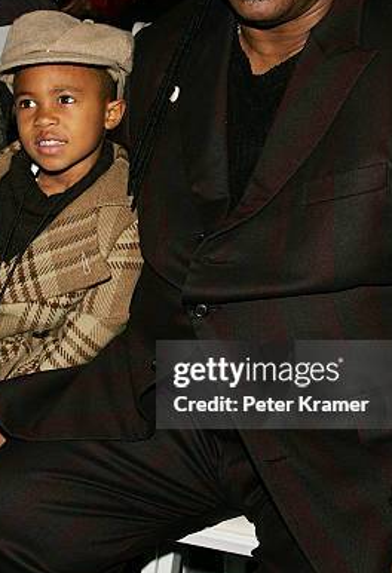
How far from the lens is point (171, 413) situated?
7.95 ft

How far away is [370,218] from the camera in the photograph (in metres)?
2.16

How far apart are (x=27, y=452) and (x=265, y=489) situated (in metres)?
0.46

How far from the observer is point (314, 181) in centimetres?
220

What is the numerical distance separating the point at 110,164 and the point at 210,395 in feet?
1.87

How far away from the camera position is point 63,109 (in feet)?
8.41

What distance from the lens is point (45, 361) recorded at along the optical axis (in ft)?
8.38

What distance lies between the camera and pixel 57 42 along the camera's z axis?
8.27 feet

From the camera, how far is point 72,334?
2.55 meters

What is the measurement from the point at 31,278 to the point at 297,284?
0.62 meters

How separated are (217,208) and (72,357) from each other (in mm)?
453

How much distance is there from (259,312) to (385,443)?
322 mm

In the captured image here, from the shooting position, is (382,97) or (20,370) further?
(20,370)

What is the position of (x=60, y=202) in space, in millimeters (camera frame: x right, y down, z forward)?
(-277, -171, 2606)

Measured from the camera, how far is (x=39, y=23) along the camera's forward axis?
8.50 ft

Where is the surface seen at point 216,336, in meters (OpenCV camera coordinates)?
(0.04, 0.09, 2.30)

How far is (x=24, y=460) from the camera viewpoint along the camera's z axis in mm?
2404

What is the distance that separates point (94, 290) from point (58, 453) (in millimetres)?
344

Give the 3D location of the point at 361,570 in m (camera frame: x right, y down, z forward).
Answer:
(0.28, 0.48, 2.15)
